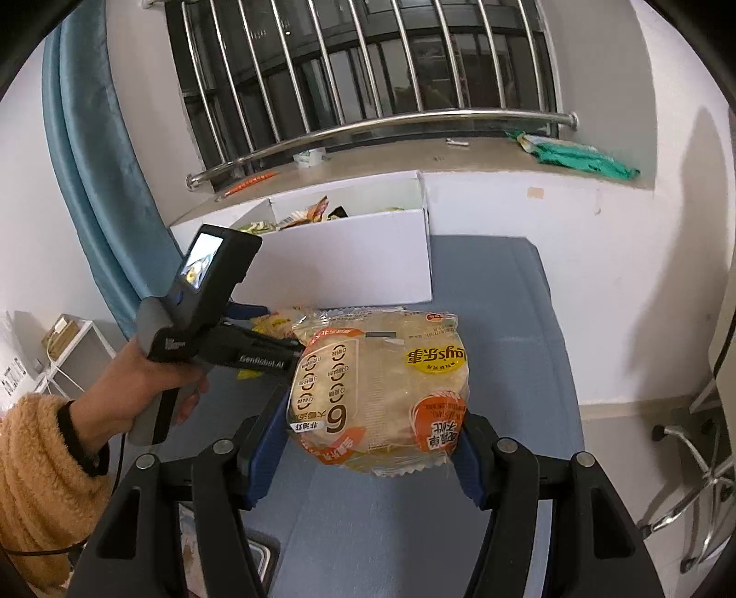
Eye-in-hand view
i need the depth for the spot at x=342, y=142
Give it in centimeters. Just the number.
Answer: 90.2
Looking at this photo, is the spot at x=356, y=495 farther from the camera than the spot at x=297, y=258? Yes or no?
Answer: no
Determine whether the spot at x=531, y=159 or the spot at x=455, y=292 is closer to the camera.
Answer: spot at x=455, y=292
The spot at x=321, y=500 and the spot at x=159, y=124: which is further from the camera?
Answer: spot at x=159, y=124
For the log: distance between the spot at x=321, y=500 and the spot at x=297, y=258? Give it in centimeters. Just the number.
Answer: 25.7
